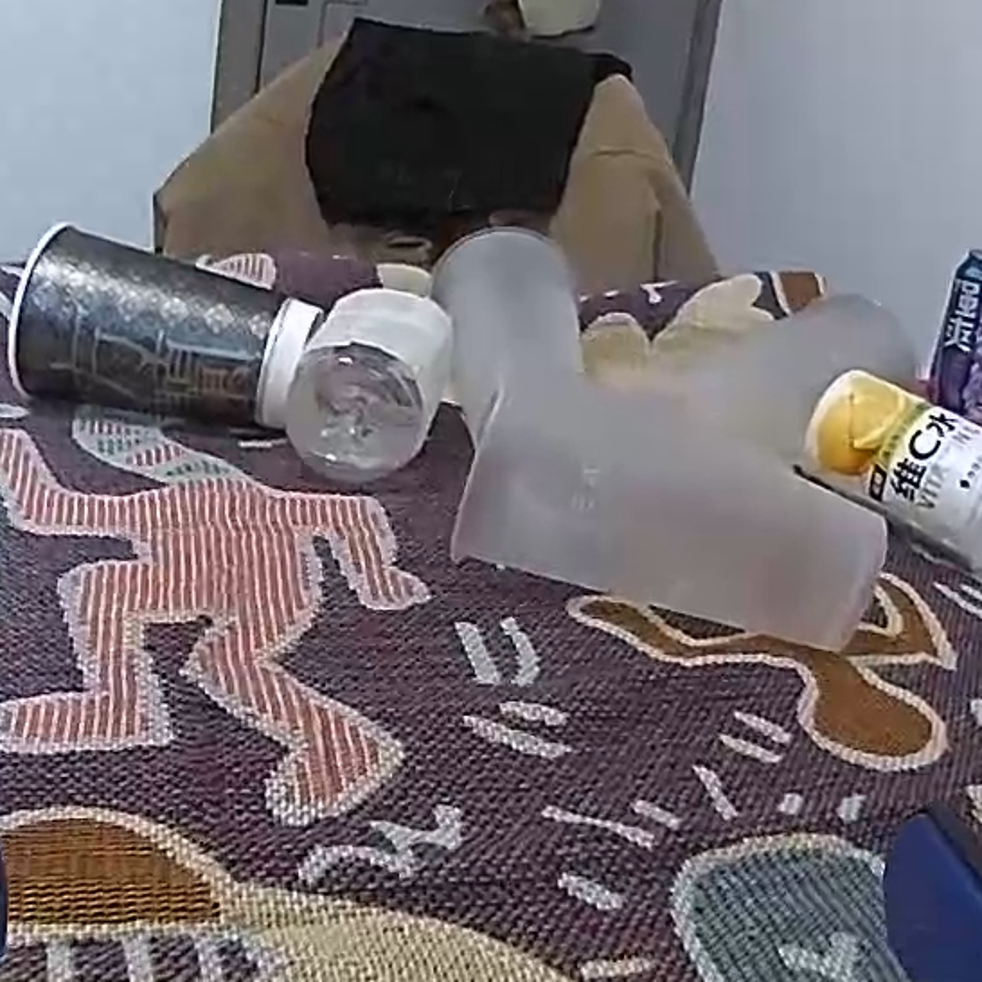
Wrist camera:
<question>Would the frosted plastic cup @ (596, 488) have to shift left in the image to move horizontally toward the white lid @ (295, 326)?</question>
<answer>yes</answer>
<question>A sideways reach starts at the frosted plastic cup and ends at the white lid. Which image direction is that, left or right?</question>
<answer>left</answer>
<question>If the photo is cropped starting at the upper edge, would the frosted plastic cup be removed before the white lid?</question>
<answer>no</answer>
